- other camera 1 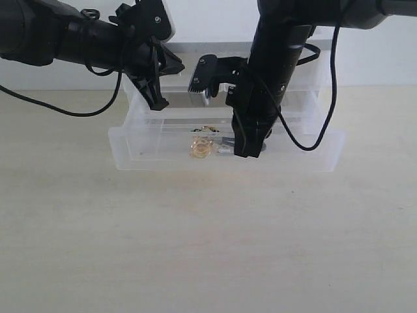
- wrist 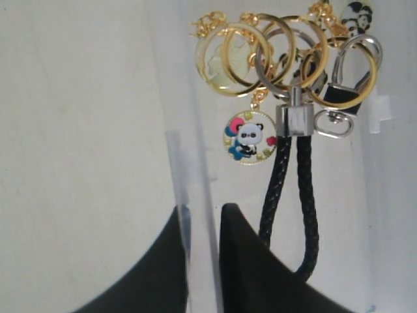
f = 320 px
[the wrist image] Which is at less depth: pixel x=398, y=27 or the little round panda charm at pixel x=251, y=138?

The little round panda charm at pixel x=251, y=138

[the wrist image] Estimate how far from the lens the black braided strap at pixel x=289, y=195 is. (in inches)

9.5in

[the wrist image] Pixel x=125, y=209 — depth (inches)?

9.4in

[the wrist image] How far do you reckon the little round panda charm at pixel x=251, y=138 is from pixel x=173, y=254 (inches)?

2.9in

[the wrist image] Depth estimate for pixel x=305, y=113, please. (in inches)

5.2in

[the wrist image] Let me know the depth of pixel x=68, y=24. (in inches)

8.6in

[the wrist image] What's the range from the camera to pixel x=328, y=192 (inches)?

9.6in

